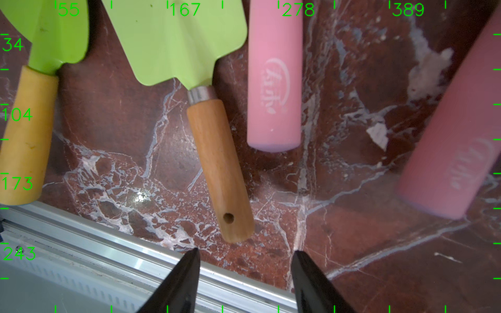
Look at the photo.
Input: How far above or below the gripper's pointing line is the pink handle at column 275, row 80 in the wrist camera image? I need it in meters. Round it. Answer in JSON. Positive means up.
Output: {"up_m": 0.08}
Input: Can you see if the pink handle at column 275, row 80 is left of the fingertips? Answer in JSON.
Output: {"estimate": false}
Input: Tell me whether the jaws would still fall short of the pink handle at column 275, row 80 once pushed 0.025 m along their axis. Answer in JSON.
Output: {"estimate": false}
